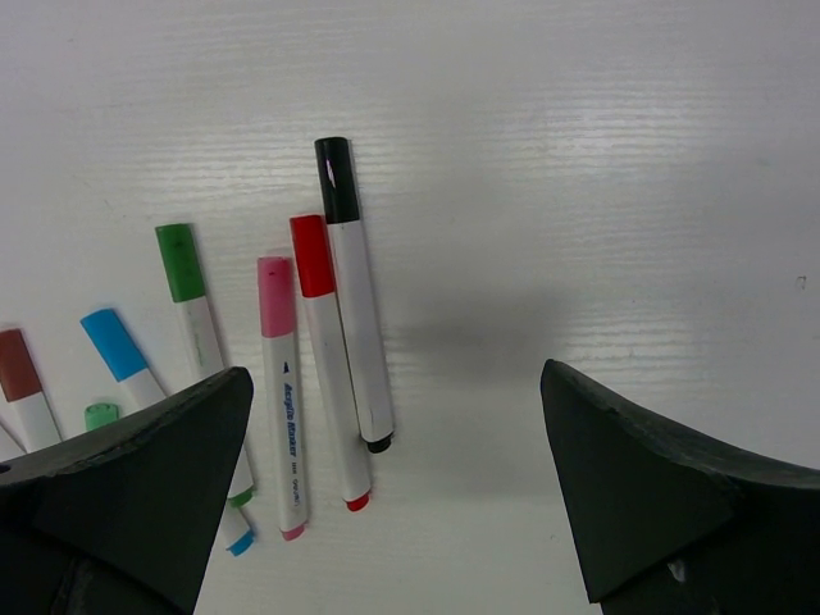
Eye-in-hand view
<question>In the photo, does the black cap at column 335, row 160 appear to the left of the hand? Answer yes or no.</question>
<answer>Yes.</answer>
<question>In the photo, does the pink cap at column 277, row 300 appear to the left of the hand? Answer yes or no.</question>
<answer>Yes.</answer>
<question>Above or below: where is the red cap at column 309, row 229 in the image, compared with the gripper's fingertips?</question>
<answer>Above.</answer>
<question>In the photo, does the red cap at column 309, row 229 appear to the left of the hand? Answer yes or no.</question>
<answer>Yes.</answer>
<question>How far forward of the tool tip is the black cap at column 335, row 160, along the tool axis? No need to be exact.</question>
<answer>8 centimetres.</answer>
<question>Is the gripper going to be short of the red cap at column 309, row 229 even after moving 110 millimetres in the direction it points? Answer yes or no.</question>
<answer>No.</answer>
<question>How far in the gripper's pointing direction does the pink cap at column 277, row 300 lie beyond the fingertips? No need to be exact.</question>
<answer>5 centimetres.</answer>
